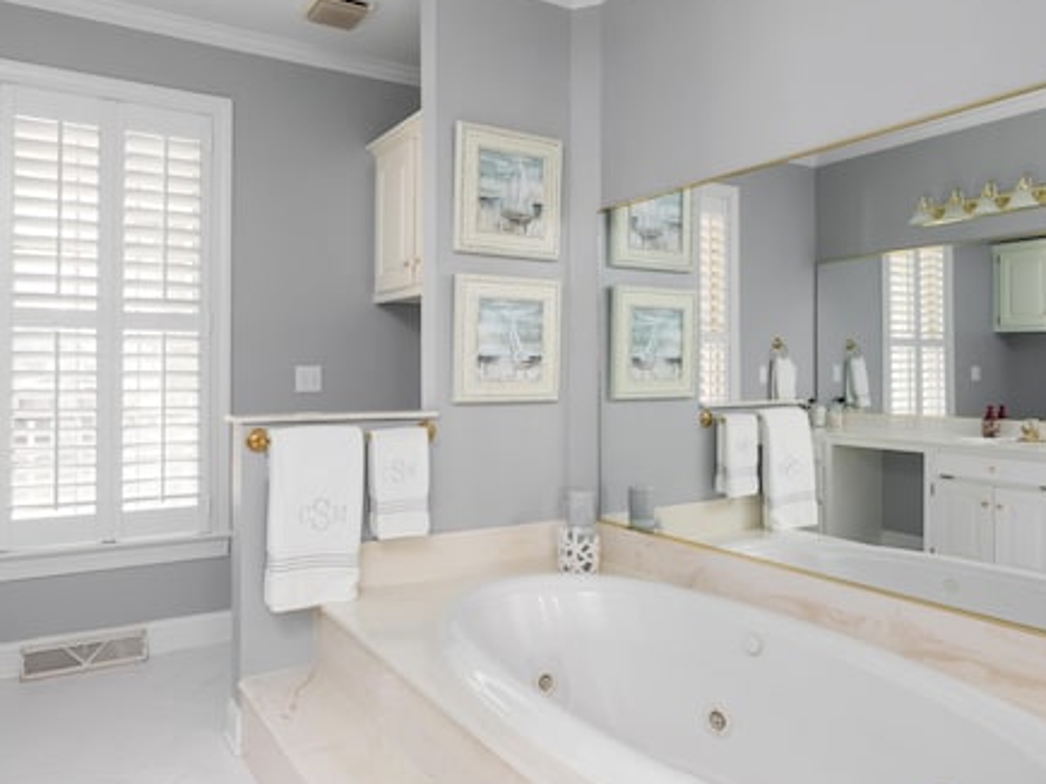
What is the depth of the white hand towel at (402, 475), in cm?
250.6
